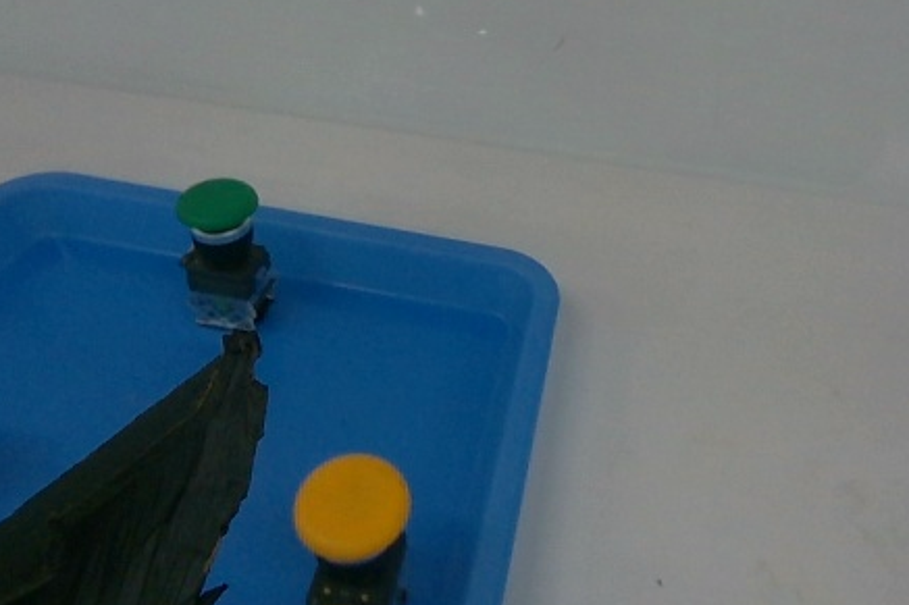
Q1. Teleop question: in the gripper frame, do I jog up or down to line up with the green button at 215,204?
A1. down

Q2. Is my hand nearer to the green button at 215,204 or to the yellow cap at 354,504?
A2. the yellow cap

